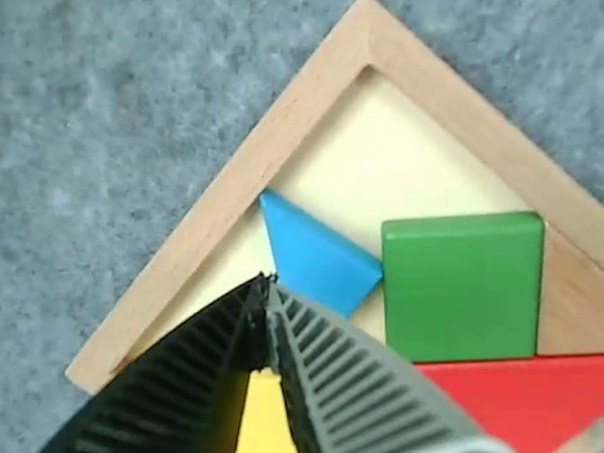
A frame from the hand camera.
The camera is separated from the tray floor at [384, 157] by 0.134 m.
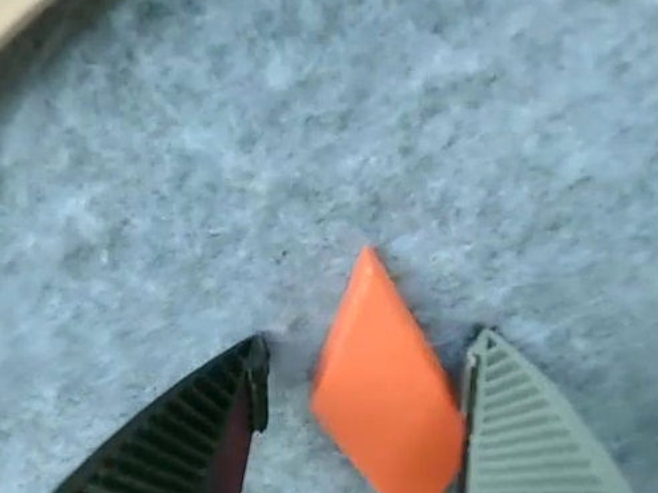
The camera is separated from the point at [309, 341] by 0.120 m.
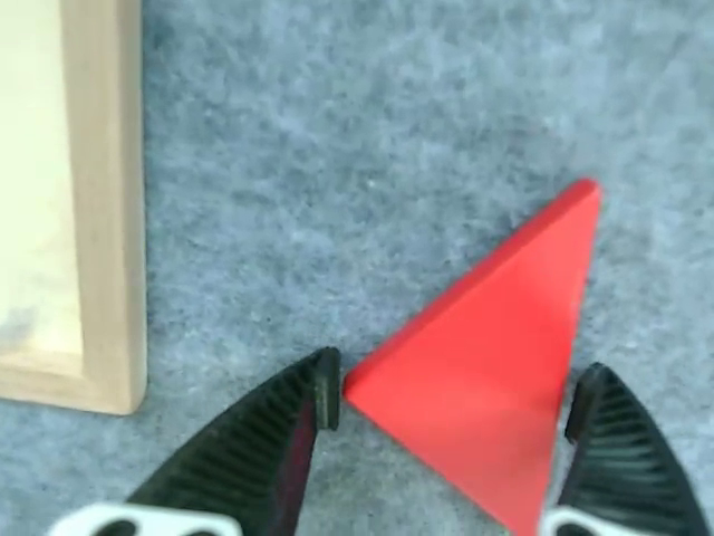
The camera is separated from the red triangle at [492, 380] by 0.112 m.
